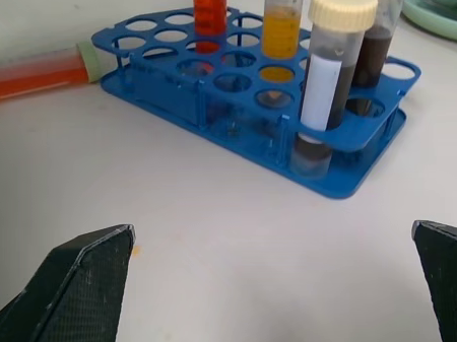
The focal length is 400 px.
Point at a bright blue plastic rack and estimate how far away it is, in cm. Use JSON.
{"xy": [211, 93], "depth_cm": 27.4}
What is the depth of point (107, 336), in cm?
8.1
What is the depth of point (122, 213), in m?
0.250
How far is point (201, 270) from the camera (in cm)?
22.1
